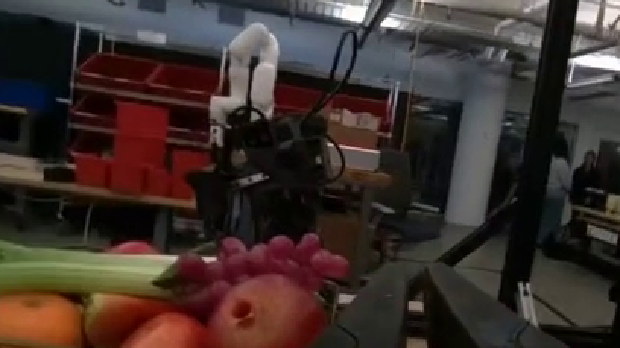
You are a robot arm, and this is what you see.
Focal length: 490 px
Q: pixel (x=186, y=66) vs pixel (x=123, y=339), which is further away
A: pixel (x=186, y=66)
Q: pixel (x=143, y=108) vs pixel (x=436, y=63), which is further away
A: pixel (x=436, y=63)
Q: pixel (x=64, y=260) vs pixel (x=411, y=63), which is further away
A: pixel (x=411, y=63)
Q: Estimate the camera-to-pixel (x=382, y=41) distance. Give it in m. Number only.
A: 5.05
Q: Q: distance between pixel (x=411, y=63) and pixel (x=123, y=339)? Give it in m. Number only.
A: 5.01
